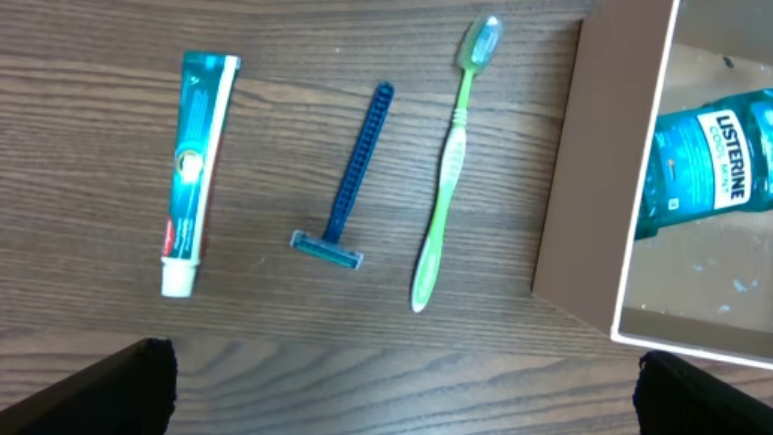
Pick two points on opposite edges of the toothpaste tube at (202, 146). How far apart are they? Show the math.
True size: about 14.3 cm
Edges: (186, 297), (212, 54)
Apparent size = sqrt((212 - 186)^2 + (297 - 54)^2) = 244 px
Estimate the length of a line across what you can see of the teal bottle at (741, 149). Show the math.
True size: about 7.2 cm
Edges: (729, 96), (755, 211)
Apparent size = sqrt((755 - 729)^2 + (211 - 96)^2) = 118 px
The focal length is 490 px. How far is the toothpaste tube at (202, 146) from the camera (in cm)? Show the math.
Distance = focal length * true size / apparent size = 490 * 14.3 / 244 = 28.7 cm
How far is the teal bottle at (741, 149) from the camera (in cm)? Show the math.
Distance = focal length * true size / apparent size = 490 * 7.2 / 118 = 29.9 cm
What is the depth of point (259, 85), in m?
0.297
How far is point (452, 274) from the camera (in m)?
0.310
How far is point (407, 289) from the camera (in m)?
0.307
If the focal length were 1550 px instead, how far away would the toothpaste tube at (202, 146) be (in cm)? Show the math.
Distance = focal length * true size / apparent size = 1550 * 14.3 / 244 = 90.8 cm
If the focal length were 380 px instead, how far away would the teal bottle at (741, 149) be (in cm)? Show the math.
Distance = focal length * true size / apparent size = 380 * 7.2 / 118 = 23.2 cm
